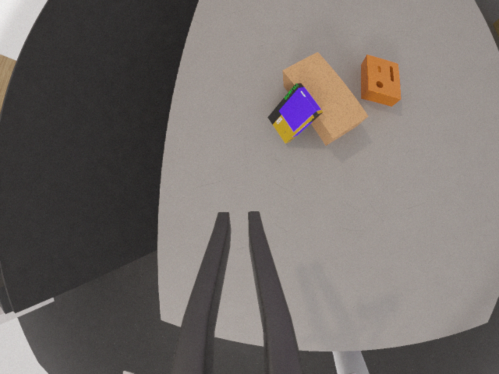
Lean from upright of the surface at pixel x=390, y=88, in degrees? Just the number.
90
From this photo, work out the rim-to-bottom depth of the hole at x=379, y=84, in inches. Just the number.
0.4
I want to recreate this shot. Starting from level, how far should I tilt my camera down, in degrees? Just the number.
80
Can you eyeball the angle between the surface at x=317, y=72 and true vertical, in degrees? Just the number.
90
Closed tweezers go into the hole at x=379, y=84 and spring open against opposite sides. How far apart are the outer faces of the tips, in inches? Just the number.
0.5
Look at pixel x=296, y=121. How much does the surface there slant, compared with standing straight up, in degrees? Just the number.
39
